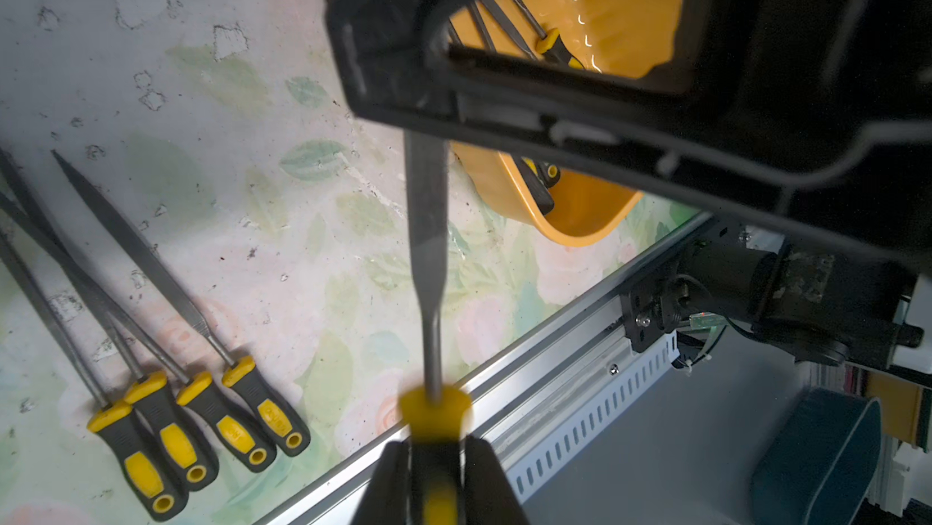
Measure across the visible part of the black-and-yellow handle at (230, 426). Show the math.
Actual size ≈ 5.9 cm
Endpoints: (189, 383), (268, 465)
Apparent size = √((268 - 189)² + (465 - 383)²) = 114 px
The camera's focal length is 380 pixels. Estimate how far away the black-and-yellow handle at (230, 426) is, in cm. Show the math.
Depth = focal length · actual size / apparent size = 380 · 5.9 / 114 = 19.7 cm
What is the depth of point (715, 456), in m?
0.483
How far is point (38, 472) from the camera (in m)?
0.166
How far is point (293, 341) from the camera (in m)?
0.211
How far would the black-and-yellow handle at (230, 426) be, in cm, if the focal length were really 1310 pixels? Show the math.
Depth = focal length · actual size / apparent size = 1310 · 5.9 / 114 = 67.8 cm
